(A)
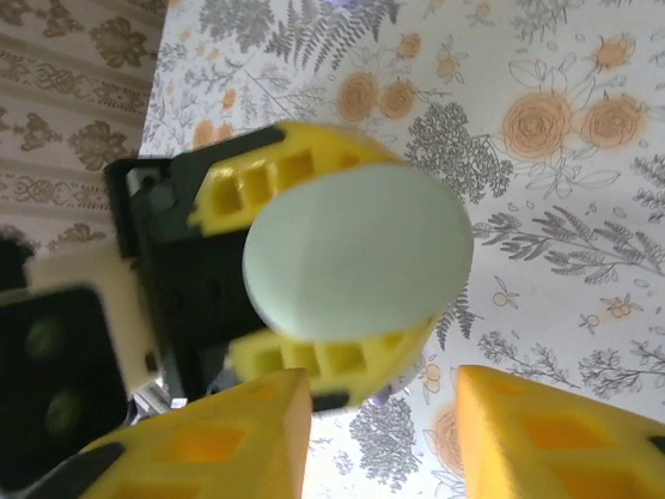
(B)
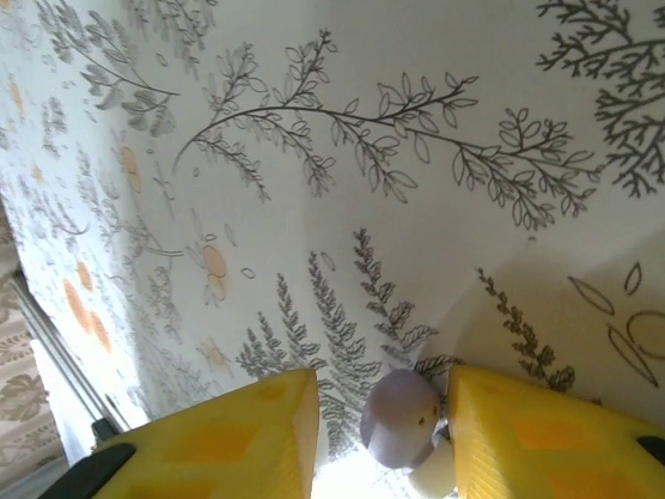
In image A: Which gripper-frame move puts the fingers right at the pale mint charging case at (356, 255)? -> 0.6 centimeters to the left / 1.4 centimeters up / 3.0 centimeters forward
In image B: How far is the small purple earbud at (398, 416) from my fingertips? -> 0.6 centimeters
